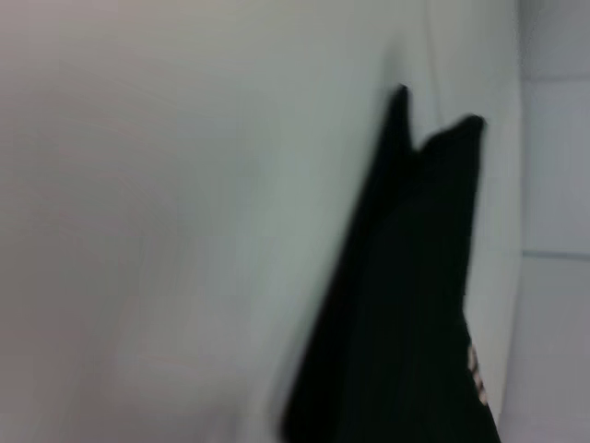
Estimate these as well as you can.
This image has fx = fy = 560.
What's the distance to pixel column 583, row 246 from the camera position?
1172 millimetres

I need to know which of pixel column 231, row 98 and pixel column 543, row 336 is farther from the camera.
pixel column 543, row 336

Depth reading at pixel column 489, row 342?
784 millimetres

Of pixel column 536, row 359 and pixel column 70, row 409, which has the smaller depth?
pixel column 70, row 409

